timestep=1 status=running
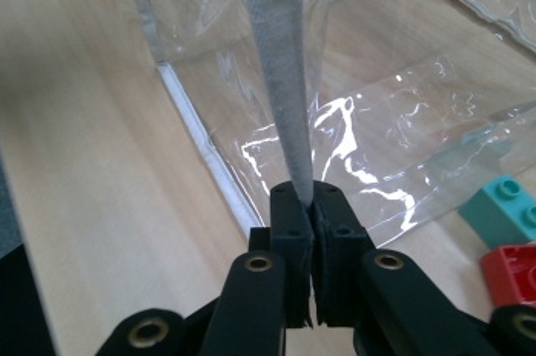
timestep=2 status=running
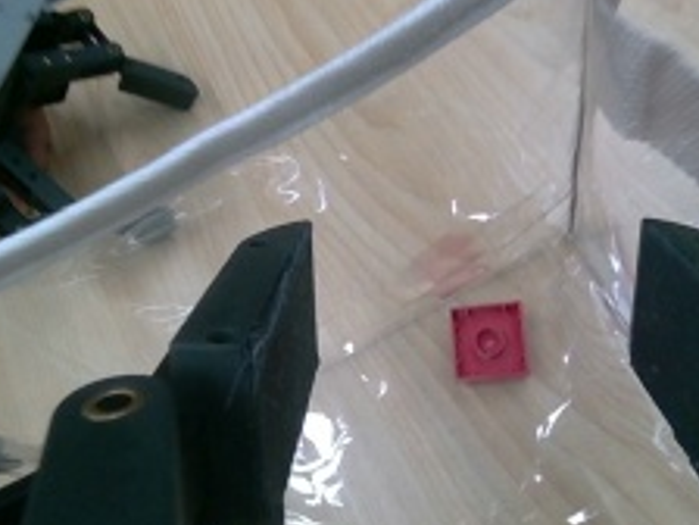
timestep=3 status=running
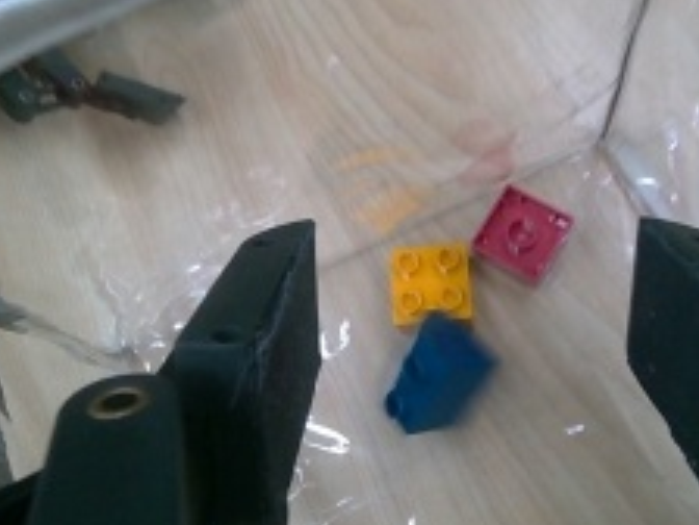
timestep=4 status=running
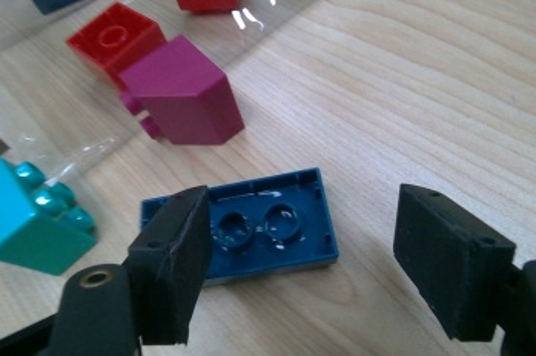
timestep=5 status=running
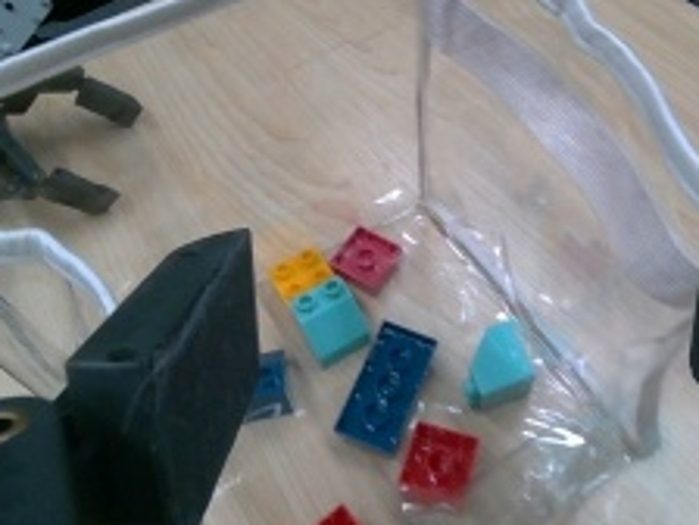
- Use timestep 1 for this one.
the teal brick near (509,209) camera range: 16.1 cm
